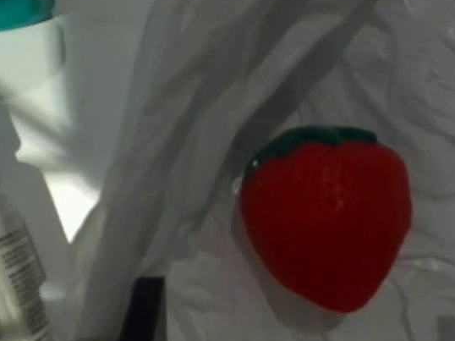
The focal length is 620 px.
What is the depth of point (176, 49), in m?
0.18
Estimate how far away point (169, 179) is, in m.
0.19
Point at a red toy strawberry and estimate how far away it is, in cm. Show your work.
Pixel: (326, 188)
Opposite edges: (285, 286), (363, 130)
Apparent size = sqrt((363 - 285)**2 + (286 - 130)**2) = 174 px
Real size ~ 4.6 cm
Distance from the camera = focal length * real size / apparent size = 620 * 4.6 / 174 = 16.4 cm
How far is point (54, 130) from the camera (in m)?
0.18
